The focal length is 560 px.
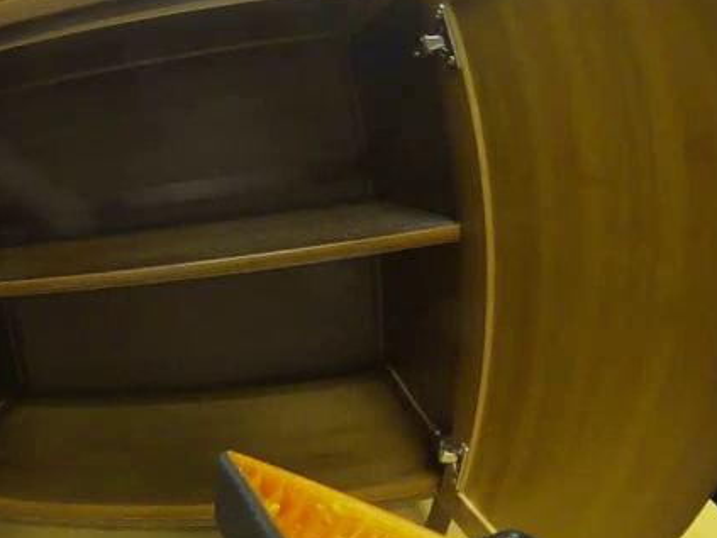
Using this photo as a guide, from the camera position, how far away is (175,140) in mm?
673

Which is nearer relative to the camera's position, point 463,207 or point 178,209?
point 463,207

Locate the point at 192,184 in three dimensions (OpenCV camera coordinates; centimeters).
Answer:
(-21.9, -12.8, 69.2)

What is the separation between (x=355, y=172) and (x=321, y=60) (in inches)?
6.86

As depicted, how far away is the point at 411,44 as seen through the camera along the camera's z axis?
1.475 ft

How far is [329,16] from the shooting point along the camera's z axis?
0.463 meters

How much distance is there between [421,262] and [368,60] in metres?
0.258

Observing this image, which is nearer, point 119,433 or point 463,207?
point 463,207

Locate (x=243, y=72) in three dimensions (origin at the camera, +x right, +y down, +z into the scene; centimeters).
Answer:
(-13.7, -29.4, 67.3)

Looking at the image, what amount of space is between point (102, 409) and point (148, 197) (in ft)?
1.135

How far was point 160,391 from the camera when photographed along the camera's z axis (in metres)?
0.758

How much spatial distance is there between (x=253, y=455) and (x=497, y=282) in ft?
1.157

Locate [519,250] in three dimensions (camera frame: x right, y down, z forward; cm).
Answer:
(11.8, -1.1, 37.9)

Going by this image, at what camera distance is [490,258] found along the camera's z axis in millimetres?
416

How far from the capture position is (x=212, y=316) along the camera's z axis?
0.772 metres

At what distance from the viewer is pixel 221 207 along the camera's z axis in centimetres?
70.8

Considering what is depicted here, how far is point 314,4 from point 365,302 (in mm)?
502

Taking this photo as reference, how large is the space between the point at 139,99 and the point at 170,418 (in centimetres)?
48.9

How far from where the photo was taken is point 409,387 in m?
0.695

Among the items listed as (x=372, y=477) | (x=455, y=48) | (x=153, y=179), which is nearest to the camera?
(x=455, y=48)

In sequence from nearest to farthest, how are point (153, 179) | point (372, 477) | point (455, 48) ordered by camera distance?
point (455, 48)
point (372, 477)
point (153, 179)

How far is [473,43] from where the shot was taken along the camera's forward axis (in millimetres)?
360

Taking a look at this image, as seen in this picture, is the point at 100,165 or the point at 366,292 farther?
the point at 366,292
